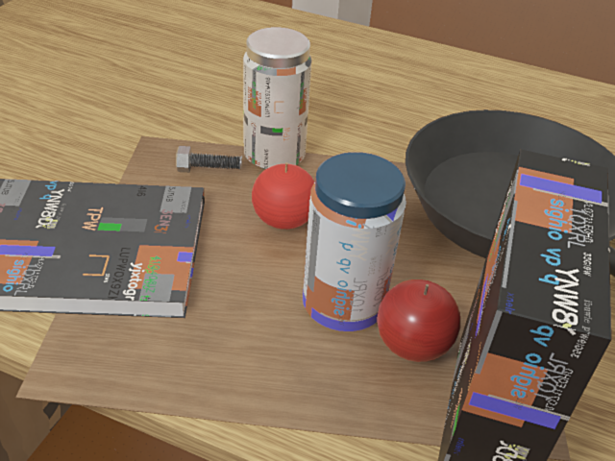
[request] Check whether the box at pixel (533, 315) lies at a greater depth than the bolt at pixel (204, 160). True or false?
[reply] False.
[request] If I drew a straight line from pixel (513, 446) to pixel (250, 83), how long would it be, in centimeters? Reply in plain English.
[reply] ~44.2 cm
[request] Camera-wise, pixel (513, 446) or pixel (250, 83), which is closer? Reply in plain English.
[reply] Pixel (513, 446), it seems.
[request] Guess how far the jar at pixel (276, 96) is from the lens. Give it in centimeters. Reply in plain English.
[reply] Maybe 71.8 cm.
[request] Please tell me the depth of pixel (354, 229) as seen from the camera. Give it in centimeters. Reply in plain English.
[reply] Close to 53.4 cm.
